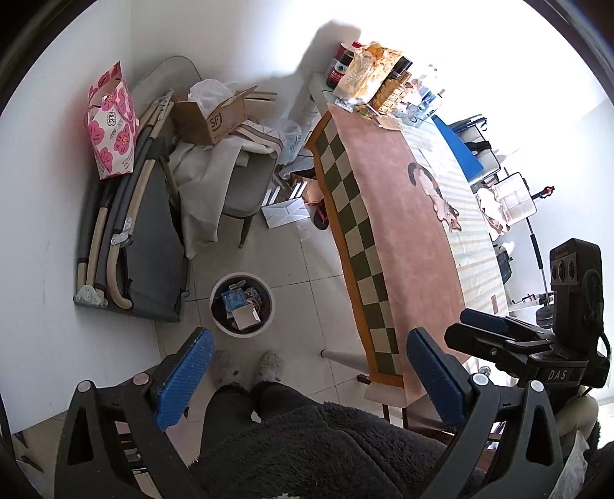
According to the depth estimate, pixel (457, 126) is 114.0 centimetres from the camera.
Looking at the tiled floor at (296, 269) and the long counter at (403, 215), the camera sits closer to the long counter.
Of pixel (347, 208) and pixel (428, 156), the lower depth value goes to pixel (347, 208).
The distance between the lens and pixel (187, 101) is 48.2 centimetres.
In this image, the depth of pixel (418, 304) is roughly 54.9 centimetres.
